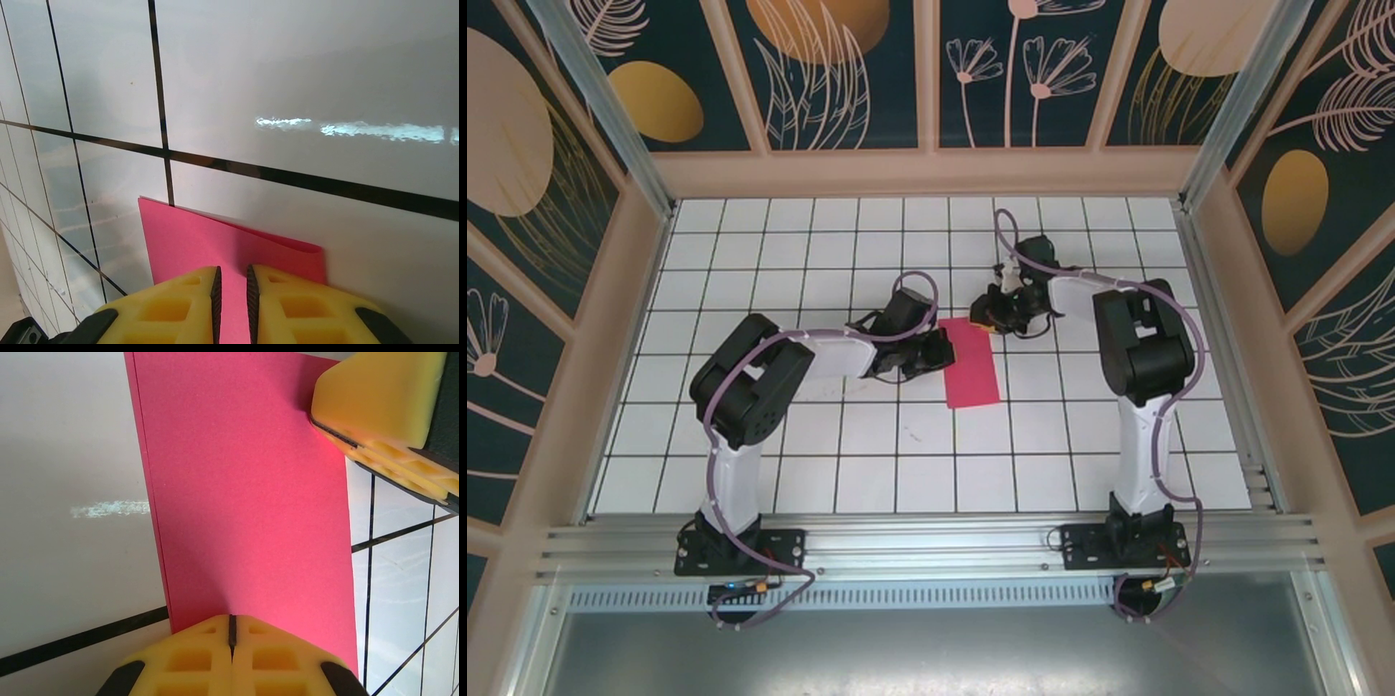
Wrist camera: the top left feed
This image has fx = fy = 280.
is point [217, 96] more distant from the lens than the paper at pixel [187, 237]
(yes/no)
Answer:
No
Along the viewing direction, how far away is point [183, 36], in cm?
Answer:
~9.0 cm
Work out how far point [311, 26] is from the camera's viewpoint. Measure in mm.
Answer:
~62 mm
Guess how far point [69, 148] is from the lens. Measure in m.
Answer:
~0.186 m
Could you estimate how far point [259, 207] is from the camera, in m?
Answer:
~0.085 m
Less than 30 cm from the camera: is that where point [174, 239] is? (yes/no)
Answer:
Yes
